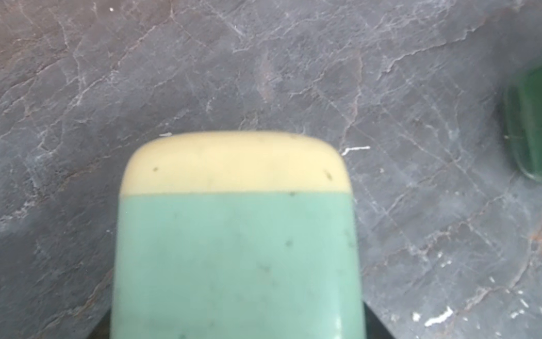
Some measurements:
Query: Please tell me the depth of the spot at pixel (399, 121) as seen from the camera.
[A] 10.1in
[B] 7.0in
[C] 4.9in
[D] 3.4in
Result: B
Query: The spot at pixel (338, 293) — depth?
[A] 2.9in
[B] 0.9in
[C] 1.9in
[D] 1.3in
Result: A
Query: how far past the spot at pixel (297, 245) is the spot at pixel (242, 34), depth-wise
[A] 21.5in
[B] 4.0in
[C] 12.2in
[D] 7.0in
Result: B
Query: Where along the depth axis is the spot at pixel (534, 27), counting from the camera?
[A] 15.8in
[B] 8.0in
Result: B
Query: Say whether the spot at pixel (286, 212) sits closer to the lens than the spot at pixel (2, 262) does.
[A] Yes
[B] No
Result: A
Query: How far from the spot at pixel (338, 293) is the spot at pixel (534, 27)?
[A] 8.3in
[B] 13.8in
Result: A
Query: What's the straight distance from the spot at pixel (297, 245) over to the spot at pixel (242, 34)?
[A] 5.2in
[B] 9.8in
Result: A
